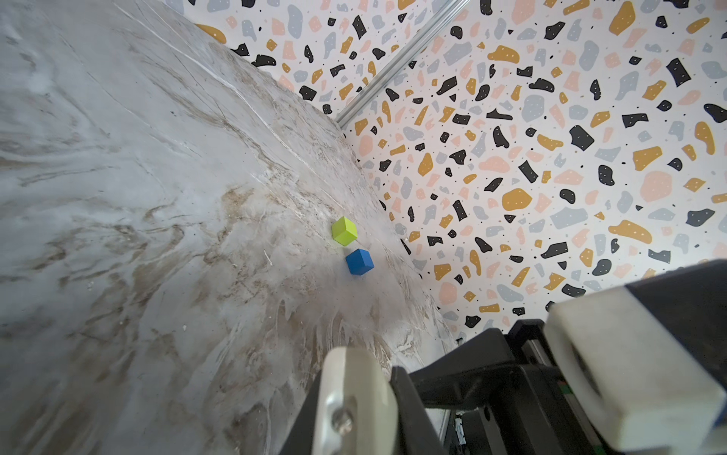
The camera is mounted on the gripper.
How much farther off is pixel column 414, row 129 than pixel column 117, row 263 (centimeters)? Number only. 58.6
Could you check if pixel column 663, row 112 is closer to the camera than 96 cm? Write 1 for yes and 0 for no. 1
Which is closest to the camera between pixel column 223, row 58 and pixel column 562, row 412? pixel column 562, row 412
how far apart pixel column 508, row 239 and pixel column 117, row 263
In centimeters, please. Number only. 75.3
Which is farther out, pixel column 647, row 310 or pixel column 508, row 239? pixel column 508, row 239
